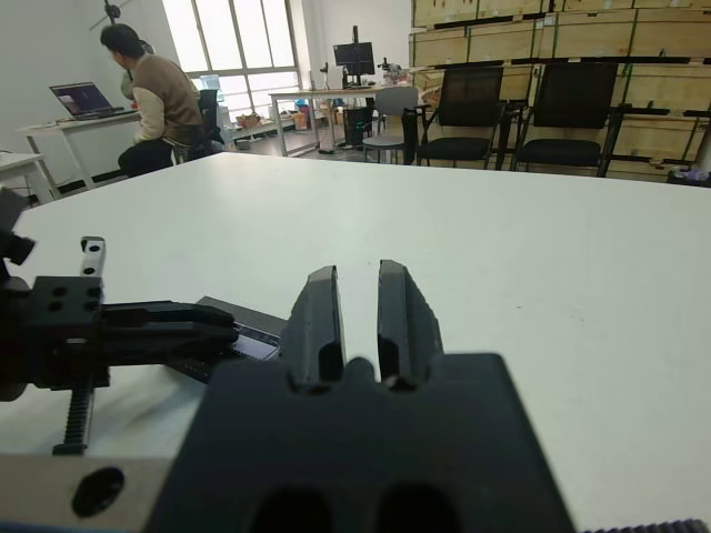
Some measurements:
> Estimate the distance between the camera and the point at [641, 262].
A: 325 millimetres B: 674 millimetres
A: 325 millimetres
> Give me the depth of the point at [664, 355].
A: 126 millimetres B: 226 millimetres
B: 226 millimetres
> What distance separates the point at [554, 368] from the camera?
A: 332 millimetres B: 224 millimetres C: 734 millimetres D: 494 millimetres
B: 224 millimetres
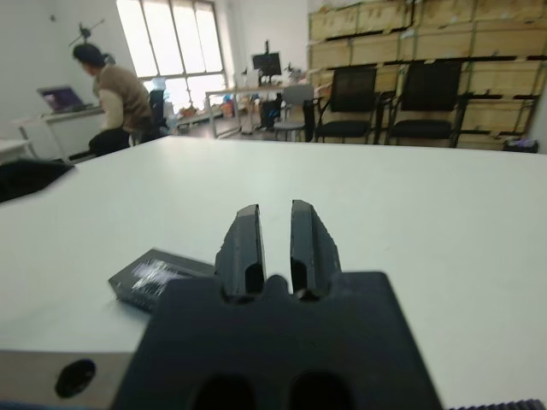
> Estimate the distance between the camera and the box at [155, 278].
A: 405 millimetres B: 241 millimetres
B: 241 millimetres
> Give me the depth of the point at [319, 131].
A: 1259 millimetres B: 373 millimetres C: 2315 millimetres D: 685 millimetres
C: 2315 millimetres
> What distance separates the point at [144, 160] from the camera?
A: 1169 millimetres B: 681 millimetres
B: 681 millimetres
